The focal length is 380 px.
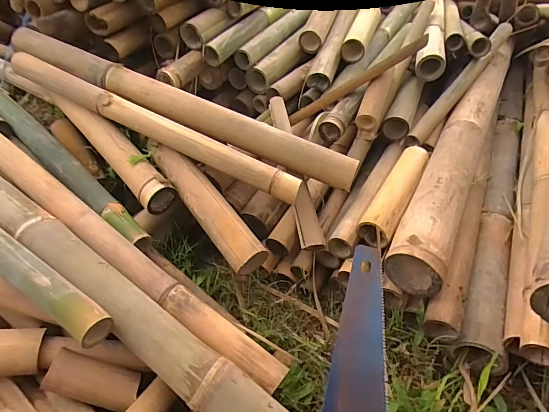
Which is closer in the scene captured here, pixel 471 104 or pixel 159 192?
pixel 159 192

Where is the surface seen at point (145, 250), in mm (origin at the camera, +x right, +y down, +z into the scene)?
(-237, 81, 688)

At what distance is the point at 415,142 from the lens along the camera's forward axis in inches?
33.94

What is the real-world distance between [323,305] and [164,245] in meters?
0.337

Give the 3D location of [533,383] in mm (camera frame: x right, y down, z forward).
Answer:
(392, 270, 585)

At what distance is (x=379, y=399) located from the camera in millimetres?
468

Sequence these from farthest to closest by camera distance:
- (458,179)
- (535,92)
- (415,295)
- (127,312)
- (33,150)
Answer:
1. (535,92)
2. (33,150)
3. (458,179)
4. (415,295)
5. (127,312)

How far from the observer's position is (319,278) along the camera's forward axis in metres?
0.753

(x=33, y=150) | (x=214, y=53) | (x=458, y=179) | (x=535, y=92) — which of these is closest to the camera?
(x=458, y=179)

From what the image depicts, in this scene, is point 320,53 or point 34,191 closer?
point 34,191

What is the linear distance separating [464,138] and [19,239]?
85.0cm

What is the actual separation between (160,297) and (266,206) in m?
0.289

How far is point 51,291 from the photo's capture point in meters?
0.511

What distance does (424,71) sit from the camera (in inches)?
36.75

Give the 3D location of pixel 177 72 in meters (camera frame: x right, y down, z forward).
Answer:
(-0.215, -0.297, 0.838)

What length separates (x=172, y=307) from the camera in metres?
0.574

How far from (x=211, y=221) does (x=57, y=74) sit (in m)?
0.467

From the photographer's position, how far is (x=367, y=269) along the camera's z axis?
529mm

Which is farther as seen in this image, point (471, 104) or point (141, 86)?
point (471, 104)

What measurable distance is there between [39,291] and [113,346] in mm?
136

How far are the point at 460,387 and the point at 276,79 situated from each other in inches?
30.01

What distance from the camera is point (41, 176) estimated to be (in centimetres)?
67.5

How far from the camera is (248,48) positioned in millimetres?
929
